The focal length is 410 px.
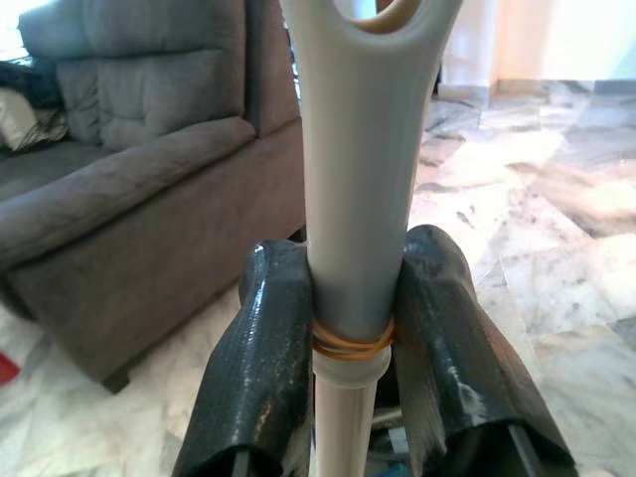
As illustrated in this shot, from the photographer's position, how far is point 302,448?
0.202 ft

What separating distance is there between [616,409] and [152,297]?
1027mm

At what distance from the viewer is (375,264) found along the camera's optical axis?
0.260 ft

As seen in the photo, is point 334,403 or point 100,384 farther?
point 100,384

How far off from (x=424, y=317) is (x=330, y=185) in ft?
0.092

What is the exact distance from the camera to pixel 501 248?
4.148 ft

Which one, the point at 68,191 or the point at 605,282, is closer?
the point at 68,191

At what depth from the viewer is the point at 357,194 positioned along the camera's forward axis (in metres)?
0.070

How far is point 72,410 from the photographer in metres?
1.022

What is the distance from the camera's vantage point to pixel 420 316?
2.78 inches

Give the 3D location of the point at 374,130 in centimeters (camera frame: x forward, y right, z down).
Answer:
(6.4, 0.8, -1.7)

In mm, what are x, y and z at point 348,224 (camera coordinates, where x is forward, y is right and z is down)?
(74, 5, -2)

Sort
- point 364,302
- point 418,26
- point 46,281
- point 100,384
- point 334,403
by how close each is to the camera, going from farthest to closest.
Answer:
point 100,384 → point 46,281 → point 334,403 → point 364,302 → point 418,26

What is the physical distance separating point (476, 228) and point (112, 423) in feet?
3.969

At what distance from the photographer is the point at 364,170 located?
68 millimetres

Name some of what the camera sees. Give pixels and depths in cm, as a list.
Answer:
- sofa [129,189]: 86.2 cm

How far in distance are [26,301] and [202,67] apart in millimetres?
657

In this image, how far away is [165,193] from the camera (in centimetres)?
91.8
